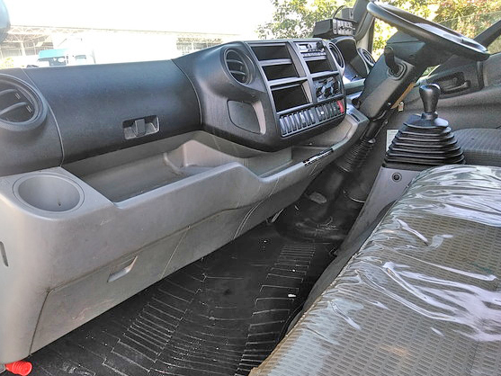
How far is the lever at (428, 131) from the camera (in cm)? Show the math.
Edges: (423, 85), (423, 168)
Physical size ~ 20.2 cm
Size in the image = 168 - 85 = 83 px
Focal length ~ 450 px
Distance = focal length * physical size / size in the image = 450 * 20.2 / 83 = 109.5 cm
